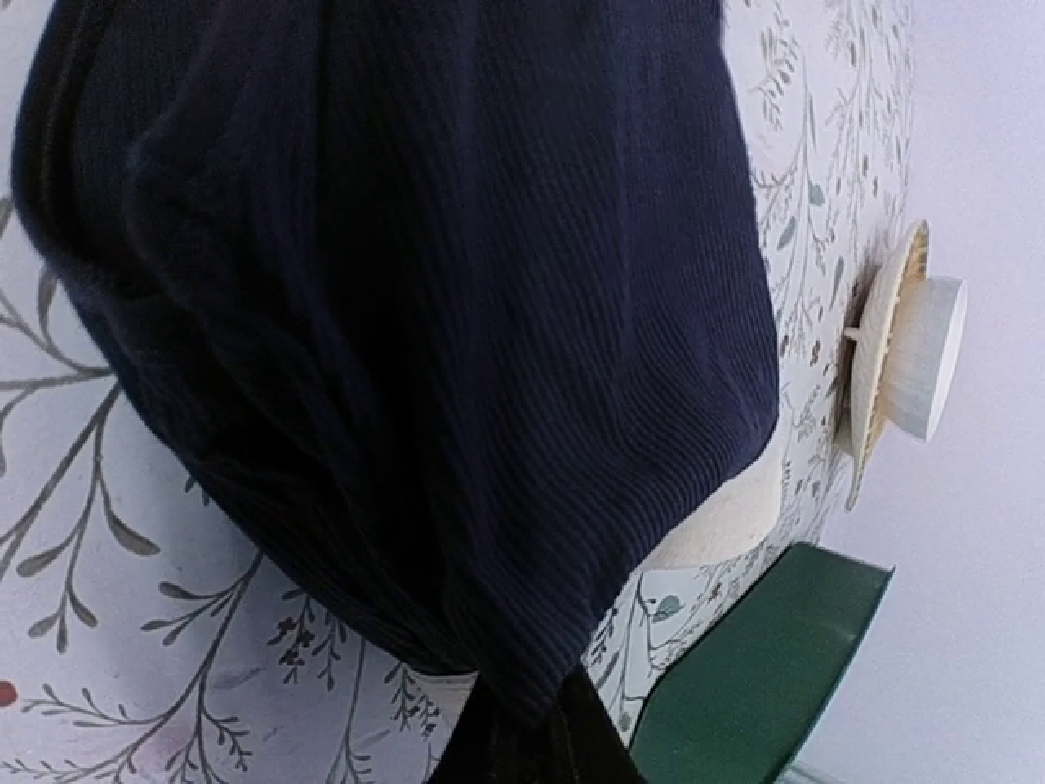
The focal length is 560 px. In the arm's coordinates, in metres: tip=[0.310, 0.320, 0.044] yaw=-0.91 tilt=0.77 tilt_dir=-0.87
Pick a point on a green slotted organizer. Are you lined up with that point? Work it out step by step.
Green slotted organizer: pixel (730, 714)
Going straight down, the gripper lands at: (418, 580)
Error right in the picture ≈ 0.125 m
Error up in the picture ≈ -0.155 m
Picture right, in the arm's axes = (cos(yaw), sin(yaw)) = (cos(-0.91), sin(-0.91)) = (0.614, -0.790)
Picture up, in the arm's axes = (-sin(yaw), cos(yaw)) = (0.790, 0.614)
Move = error right × picture right + error up × picture up = 0.125 × (0.614, -0.790) + (-0.155) × (0.790, 0.614) = (-0.046, -0.194) m
Target = tip + move = (0.310, 0.320) + (-0.046, -0.194) = (0.264, 0.126) m
Distance to move = √((-0.046)² + (-0.194)²) = 0.199 m
Lined up (within 0.02 m)? 0.199 ≥ 0.02, so no
